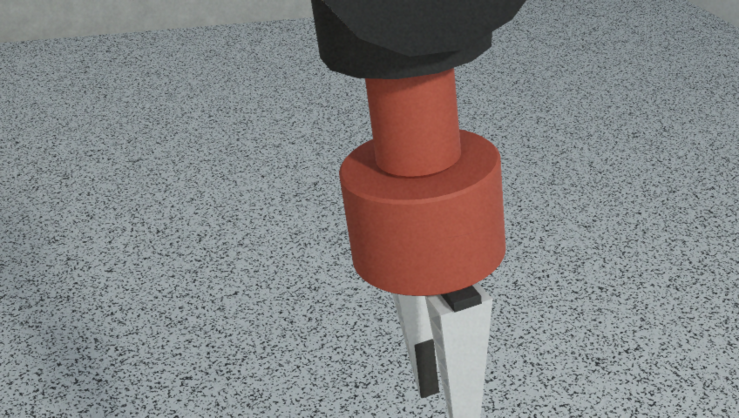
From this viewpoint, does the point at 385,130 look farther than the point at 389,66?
Yes

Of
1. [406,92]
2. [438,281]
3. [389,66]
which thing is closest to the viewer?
[389,66]

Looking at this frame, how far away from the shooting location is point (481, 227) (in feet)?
1.52

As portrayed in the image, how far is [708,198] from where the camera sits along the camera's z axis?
252.1 cm

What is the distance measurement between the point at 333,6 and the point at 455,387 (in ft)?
0.76

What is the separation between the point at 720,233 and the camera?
2.36 metres

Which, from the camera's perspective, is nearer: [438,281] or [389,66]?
[389,66]

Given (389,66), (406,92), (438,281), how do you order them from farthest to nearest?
(438,281), (406,92), (389,66)

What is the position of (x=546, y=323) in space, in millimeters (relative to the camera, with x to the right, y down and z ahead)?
(386, 249, 2029)

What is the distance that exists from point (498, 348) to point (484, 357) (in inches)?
58.37

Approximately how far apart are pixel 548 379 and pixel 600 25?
7.632 ft

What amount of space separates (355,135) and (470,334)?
243.2cm

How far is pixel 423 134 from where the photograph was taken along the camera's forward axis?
1.474ft

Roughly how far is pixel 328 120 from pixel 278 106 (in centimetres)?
20.7

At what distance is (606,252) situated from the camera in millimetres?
2286

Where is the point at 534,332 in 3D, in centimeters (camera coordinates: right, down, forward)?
(35.4, 26.5, 200.2)

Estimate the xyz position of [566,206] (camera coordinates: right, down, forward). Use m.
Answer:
(0.526, -0.006, 2.488)

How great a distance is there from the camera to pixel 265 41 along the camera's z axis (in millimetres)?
3685

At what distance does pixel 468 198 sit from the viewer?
0.45 metres

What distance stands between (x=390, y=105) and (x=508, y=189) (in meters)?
2.17

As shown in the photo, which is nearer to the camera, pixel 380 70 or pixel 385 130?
pixel 380 70

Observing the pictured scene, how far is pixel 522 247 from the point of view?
7.566ft

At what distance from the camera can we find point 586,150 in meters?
2.79
